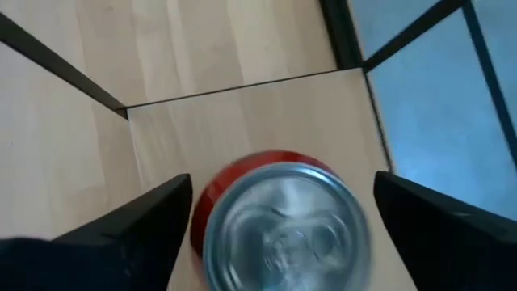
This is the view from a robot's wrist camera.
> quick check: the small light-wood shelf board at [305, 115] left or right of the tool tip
right
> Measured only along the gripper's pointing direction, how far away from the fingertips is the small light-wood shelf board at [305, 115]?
0.11m
